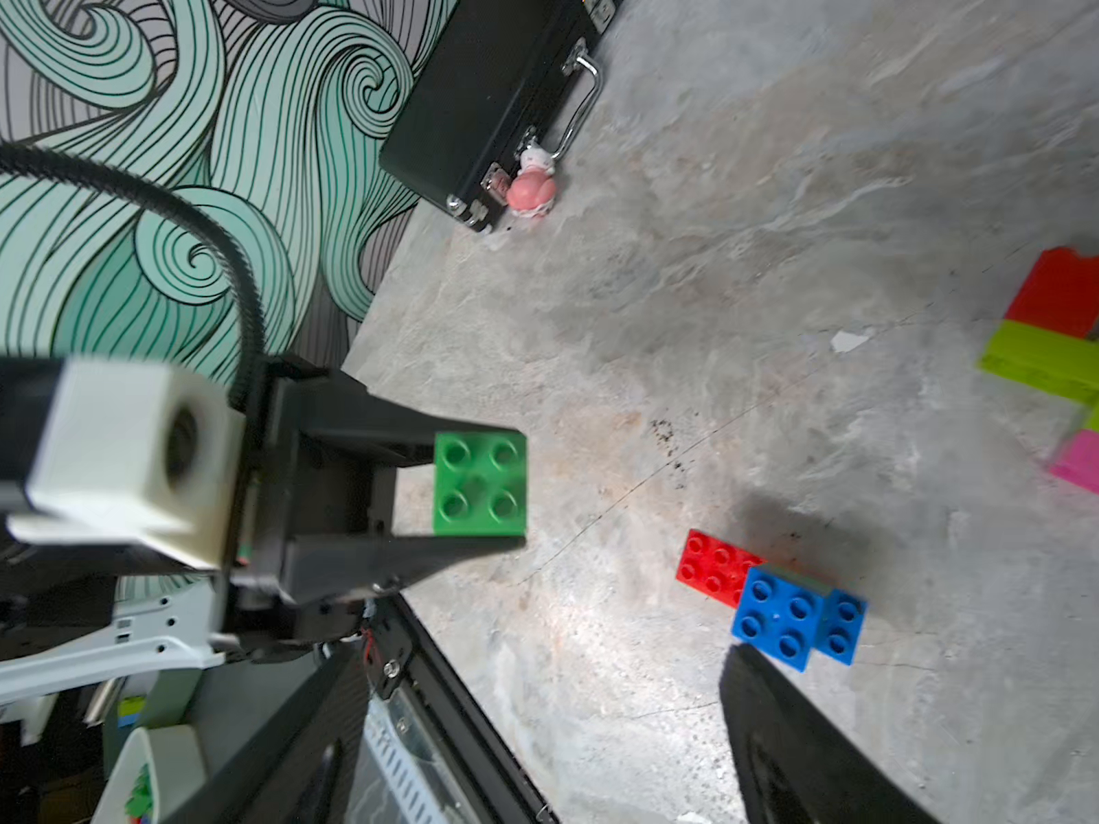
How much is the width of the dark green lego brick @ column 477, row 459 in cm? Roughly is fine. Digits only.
3
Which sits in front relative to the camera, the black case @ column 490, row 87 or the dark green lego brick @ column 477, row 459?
dark green lego brick
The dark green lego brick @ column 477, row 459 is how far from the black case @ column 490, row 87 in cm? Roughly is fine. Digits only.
49
